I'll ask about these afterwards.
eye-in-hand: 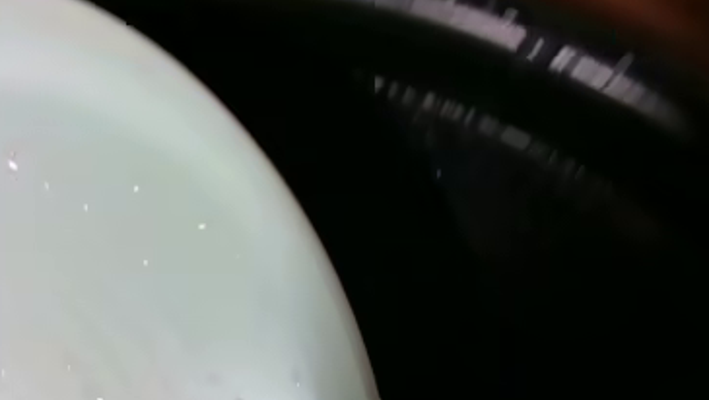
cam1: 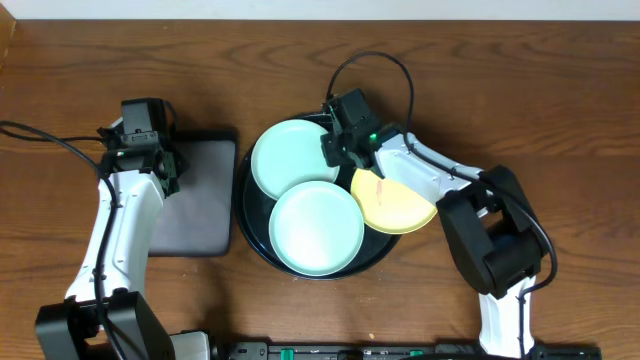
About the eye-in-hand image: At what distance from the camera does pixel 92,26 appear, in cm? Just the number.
10.9

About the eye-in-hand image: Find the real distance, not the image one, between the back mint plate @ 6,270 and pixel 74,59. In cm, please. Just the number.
4.1

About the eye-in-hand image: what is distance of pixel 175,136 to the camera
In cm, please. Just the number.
10.8

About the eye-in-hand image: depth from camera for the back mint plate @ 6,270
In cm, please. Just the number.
11.6

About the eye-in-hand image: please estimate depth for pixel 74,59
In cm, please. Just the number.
11.2

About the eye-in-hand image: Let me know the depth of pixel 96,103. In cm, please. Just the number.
11.2

